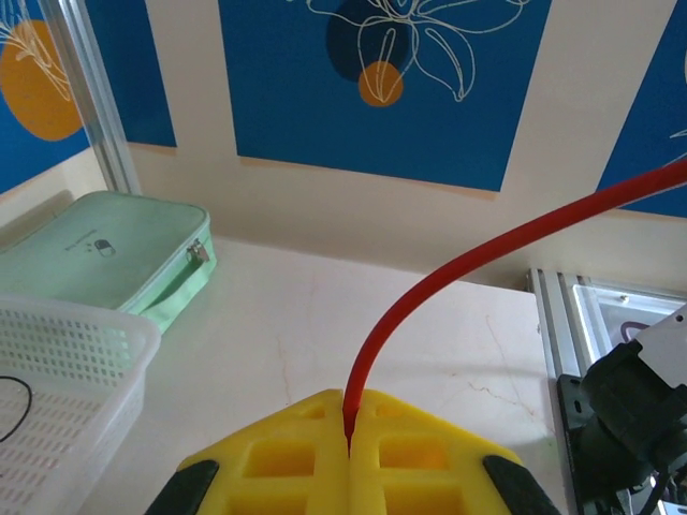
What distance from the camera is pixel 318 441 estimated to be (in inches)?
2.77

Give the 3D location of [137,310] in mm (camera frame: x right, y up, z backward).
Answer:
(-236, -62, -481)

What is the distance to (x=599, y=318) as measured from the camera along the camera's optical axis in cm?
59.3

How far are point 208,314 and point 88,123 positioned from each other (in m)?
0.393

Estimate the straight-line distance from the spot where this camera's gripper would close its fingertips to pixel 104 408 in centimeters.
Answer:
33.6

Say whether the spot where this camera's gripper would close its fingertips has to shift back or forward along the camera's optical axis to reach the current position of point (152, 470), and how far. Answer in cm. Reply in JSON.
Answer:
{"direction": "forward", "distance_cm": 31.5}

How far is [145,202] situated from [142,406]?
12.53 inches

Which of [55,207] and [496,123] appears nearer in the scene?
[496,123]

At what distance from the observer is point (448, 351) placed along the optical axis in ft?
1.761

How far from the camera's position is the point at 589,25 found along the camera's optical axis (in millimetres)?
471

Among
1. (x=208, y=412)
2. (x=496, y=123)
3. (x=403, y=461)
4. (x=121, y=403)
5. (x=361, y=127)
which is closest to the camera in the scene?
(x=403, y=461)

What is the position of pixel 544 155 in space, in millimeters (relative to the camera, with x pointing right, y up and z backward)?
(272, 138, -569)

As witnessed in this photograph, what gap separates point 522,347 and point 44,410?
0.563 meters

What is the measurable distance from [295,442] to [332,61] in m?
0.578

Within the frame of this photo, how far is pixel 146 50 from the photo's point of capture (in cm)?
62.3

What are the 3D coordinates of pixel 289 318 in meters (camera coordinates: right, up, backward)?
(-0.075, -0.083, -0.576)

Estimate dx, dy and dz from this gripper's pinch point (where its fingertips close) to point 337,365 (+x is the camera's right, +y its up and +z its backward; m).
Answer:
(-0.010, -0.098, -0.422)

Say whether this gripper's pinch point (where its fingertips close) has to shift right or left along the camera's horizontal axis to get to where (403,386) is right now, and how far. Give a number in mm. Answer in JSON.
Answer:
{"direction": "right", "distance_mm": 67}

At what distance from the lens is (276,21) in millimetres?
557

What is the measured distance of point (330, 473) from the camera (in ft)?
0.198

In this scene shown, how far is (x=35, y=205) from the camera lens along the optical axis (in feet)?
2.057

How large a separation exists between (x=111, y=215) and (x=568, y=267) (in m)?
0.696

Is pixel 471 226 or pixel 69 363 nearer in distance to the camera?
pixel 69 363

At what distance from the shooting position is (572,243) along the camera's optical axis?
2.082 feet

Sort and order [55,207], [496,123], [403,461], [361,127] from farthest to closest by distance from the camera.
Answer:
[55,207] > [361,127] > [496,123] > [403,461]

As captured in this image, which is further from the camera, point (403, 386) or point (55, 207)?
point (55, 207)

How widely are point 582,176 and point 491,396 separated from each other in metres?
0.325
